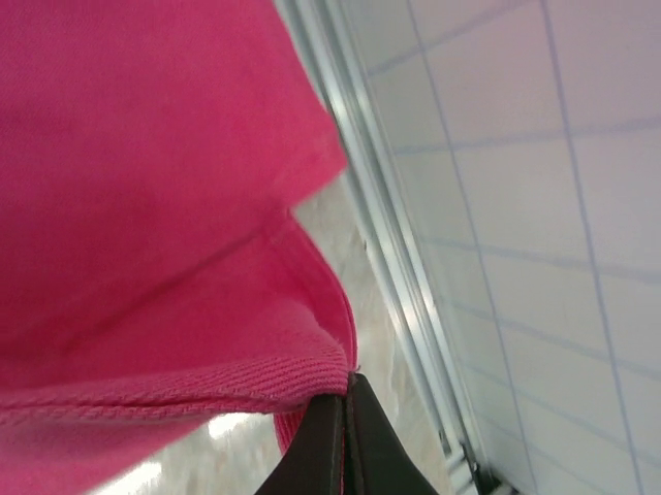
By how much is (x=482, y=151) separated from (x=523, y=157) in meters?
0.027

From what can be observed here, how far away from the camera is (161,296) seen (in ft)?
0.755

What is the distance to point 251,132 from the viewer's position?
0.798ft

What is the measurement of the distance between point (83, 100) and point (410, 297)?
24.7 centimetres

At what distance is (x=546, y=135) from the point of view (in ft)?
0.663

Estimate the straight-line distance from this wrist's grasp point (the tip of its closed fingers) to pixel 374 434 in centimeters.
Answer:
3.1

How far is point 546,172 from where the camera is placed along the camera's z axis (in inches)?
8.29

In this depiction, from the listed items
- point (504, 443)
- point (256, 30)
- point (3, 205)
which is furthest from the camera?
point (504, 443)

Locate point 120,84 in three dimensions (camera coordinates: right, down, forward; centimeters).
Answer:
(-11.3, -8.7, 21.2)

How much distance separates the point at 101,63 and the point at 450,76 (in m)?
0.191

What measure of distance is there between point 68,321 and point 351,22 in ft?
0.839

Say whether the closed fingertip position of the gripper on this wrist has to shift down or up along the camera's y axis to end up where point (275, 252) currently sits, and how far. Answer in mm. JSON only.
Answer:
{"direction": "up", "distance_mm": 33}

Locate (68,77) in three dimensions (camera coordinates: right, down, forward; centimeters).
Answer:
(-13.4, -8.6, 20.1)

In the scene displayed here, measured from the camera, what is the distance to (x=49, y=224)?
0.206 metres

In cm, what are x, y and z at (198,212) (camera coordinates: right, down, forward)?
(-7.9, -2.1, 23.5)

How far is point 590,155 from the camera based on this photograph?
188mm

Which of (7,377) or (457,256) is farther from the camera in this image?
(457,256)

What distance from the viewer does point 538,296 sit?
251mm

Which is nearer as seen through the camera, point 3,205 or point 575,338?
point 3,205

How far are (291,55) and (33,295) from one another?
7.75 inches

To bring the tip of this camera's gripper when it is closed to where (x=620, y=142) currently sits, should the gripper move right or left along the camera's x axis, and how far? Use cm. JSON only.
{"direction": "right", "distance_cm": 12.2}

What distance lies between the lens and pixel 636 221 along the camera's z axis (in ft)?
0.599

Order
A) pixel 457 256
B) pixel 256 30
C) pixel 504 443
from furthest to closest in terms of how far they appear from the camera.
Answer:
pixel 504 443 > pixel 457 256 > pixel 256 30

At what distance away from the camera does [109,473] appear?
22.9 centimetres

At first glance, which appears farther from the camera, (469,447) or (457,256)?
(469,447)

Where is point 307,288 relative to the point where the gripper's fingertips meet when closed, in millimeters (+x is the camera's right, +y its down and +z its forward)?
(-17, -13, 128)

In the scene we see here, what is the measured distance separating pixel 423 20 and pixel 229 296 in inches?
7.74
